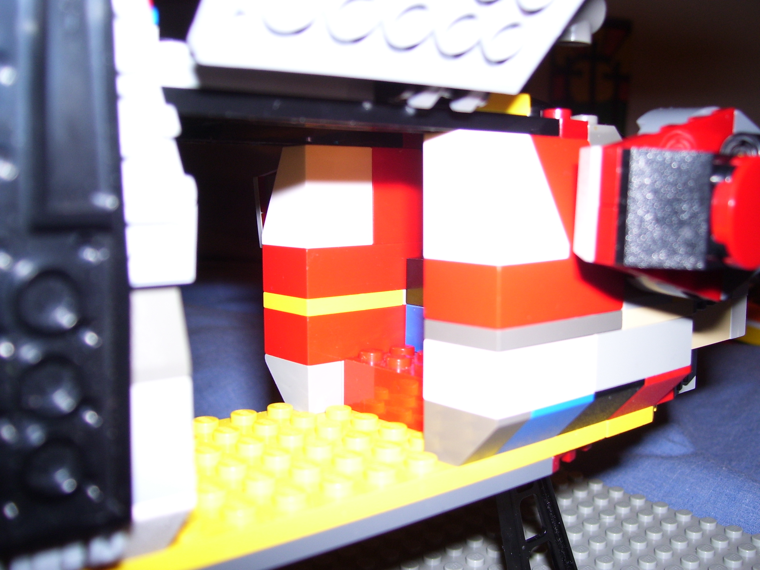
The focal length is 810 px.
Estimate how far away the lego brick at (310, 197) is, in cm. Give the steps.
Edge pixels: (269, 201), (373, 201)
Real size ≈ 2.1 cm
Size in pixels = 373 - 269 = 104 px
Depth = focal length · real size / size in pixels = 810 · 2.1 / 104 = 16.4 cm
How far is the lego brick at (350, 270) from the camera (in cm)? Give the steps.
Edge pixels: (263, 253), (419, 250)
Real size ≈ 3.3 cm
Size in pixels = √((419 - 263)² + (253 - 250)²) = 156 px
Depth = focal length · real size / size in pixels = 810 · 3.3 / 156 = 17.1 cm
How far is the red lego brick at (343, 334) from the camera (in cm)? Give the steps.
Edge pixels: (264, 337), (405, 333)
Real size ≈ 2.9 cm
Size in pixels = √((405 - 264)² + (337 - 333)²) = 141 px
Depth = focal length · real size / size in pixels = 810 · 2.9 / 141 = 16.7 cm
